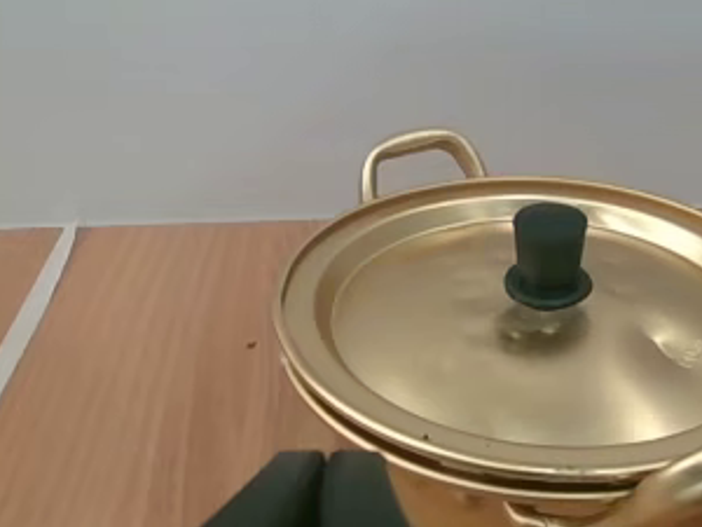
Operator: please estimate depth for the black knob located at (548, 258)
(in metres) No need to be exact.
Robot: 0.27 m
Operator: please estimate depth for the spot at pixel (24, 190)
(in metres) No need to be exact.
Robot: 0.50 m
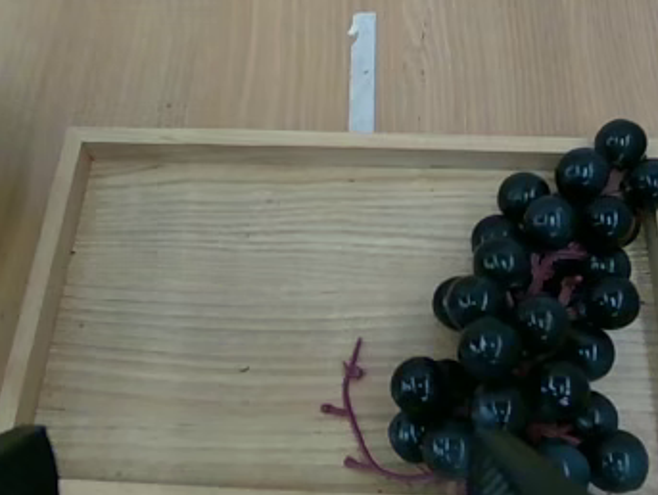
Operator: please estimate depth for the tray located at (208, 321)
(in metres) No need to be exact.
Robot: 0.30 m
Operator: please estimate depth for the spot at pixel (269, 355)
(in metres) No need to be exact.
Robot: 0.30 m
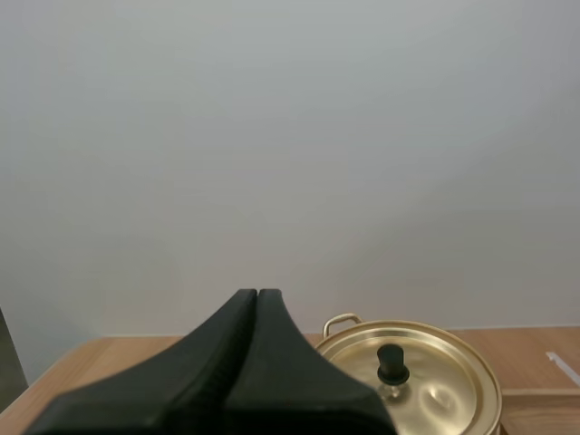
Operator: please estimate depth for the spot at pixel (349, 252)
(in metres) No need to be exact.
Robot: 0.50 m
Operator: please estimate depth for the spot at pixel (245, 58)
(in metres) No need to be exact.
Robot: 0.43 m
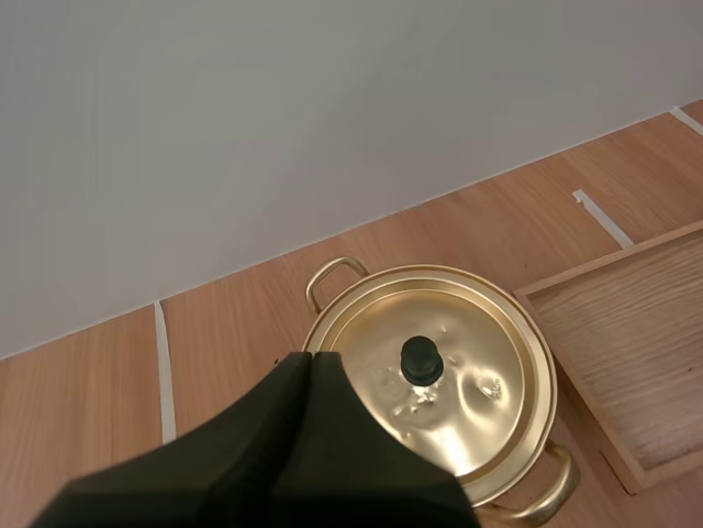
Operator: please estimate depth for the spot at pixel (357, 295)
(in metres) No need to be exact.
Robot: 0.32 m
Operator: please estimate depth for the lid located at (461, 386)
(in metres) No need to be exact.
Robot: 0.27 m
